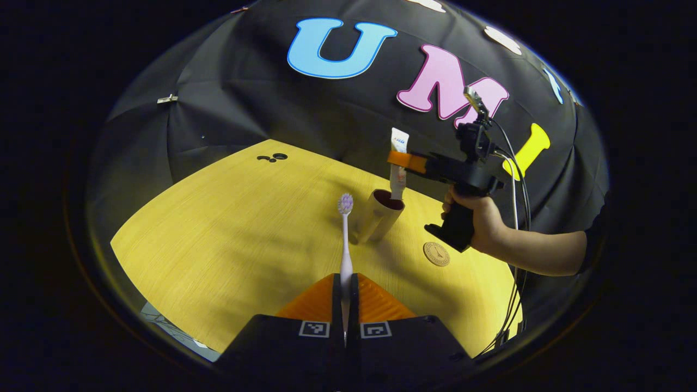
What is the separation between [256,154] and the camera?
1.675ft

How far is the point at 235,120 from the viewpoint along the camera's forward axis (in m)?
0.481

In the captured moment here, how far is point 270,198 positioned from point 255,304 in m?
0.258

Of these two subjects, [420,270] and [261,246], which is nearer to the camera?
[261,246]

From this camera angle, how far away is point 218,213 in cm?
26.9

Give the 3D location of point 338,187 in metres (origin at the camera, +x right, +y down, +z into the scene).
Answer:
(-0.024, -0.042, 0.510)

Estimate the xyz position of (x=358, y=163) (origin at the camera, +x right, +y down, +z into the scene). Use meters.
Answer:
(0.043, -0.157, 0.634)

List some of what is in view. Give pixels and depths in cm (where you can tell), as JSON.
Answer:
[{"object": "toothpaste", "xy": [396, 171]}, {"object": "toothbrush", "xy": [345, 239]}, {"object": "back wall", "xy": [305, 120], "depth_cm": 53.3}]

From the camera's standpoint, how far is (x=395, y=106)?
45.4cm

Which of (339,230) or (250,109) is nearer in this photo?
(339,230)

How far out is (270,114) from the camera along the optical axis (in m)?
0.514

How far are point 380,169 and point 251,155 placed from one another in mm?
462

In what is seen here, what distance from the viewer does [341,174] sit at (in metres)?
0.586

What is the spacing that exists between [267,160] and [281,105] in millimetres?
232

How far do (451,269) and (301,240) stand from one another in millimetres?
369

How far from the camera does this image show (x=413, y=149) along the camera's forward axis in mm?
550

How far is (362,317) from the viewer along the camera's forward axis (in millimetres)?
76

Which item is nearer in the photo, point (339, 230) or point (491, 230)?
point (491, 230)
